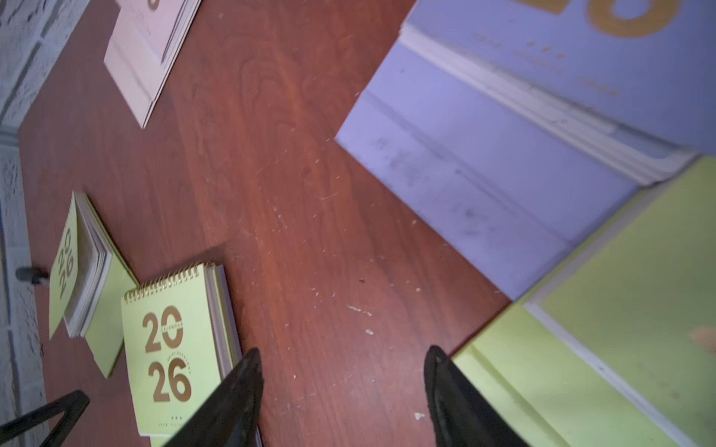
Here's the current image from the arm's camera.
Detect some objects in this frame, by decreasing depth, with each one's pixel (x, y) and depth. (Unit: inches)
1. yellow desk calendar: [90, 278], 13.1 in
2. yellow desk calendar: [173, 365], 9.5 in

